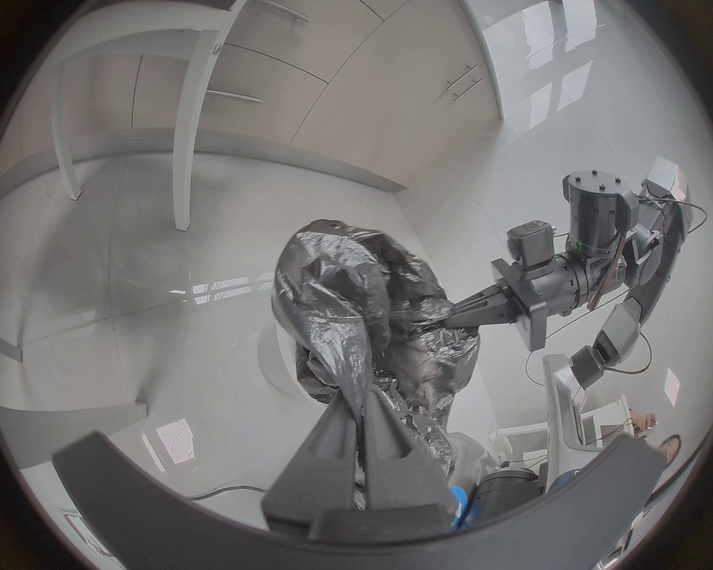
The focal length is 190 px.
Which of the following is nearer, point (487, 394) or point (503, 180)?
point (503, 180)

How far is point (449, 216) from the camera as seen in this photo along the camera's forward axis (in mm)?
960

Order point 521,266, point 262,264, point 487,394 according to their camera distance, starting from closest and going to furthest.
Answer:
point 521,266 → point 262,264 → point 487,394

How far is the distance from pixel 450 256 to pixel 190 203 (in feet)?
3.718

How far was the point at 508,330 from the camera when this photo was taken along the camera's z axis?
842mm

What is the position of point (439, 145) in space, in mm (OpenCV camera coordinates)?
(401, -686, 761)

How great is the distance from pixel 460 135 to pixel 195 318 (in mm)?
1214

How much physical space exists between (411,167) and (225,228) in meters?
0.898

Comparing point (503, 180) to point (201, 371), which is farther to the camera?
point (503, 180)

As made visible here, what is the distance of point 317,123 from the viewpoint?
0.469 metres

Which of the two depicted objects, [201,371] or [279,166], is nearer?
[201,371]

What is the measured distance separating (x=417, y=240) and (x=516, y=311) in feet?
3.342

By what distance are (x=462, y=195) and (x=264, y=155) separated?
943 millimetres

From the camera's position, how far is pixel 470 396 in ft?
2.623

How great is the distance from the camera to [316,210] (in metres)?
0.628

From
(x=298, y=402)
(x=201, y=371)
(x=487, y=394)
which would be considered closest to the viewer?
(x=201, y=371)

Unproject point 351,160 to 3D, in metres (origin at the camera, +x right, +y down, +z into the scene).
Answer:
(-0.022, -0.508, 0.688)

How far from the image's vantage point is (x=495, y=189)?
76.8cm

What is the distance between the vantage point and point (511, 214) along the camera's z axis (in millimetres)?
751

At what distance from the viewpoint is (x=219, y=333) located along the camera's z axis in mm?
311

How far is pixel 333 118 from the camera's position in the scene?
47.1 cm

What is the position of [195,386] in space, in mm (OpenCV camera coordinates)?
(-276, 170, 244)

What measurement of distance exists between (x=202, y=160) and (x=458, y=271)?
120.6cm
